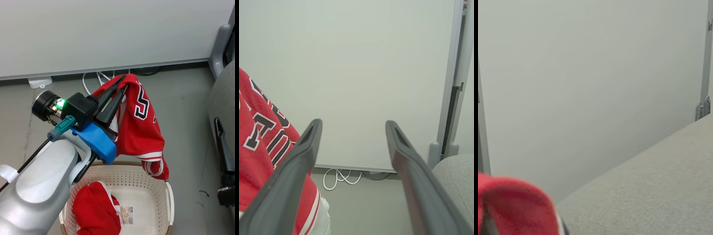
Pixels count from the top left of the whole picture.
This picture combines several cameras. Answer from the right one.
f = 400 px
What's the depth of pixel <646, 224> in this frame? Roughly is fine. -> 22 inches
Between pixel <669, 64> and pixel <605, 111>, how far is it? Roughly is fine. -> 13 inches
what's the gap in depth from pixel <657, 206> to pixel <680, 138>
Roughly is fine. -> 11 inches
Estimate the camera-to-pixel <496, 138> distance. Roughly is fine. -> 33 inches
